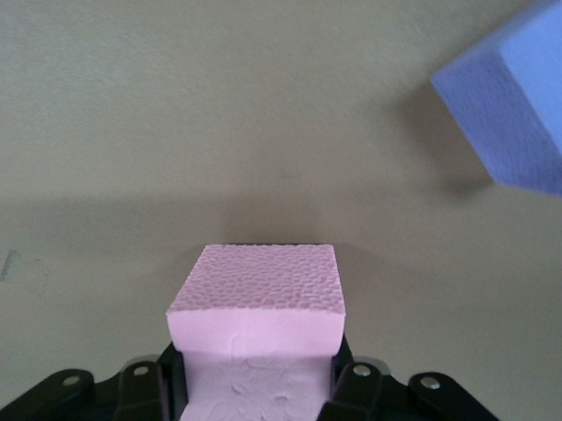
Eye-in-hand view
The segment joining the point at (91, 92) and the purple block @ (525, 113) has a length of 0.178 m.
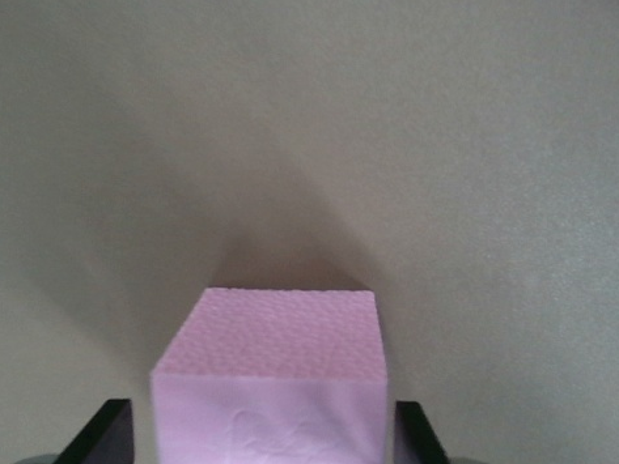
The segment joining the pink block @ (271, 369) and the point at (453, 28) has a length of 0.113 m.
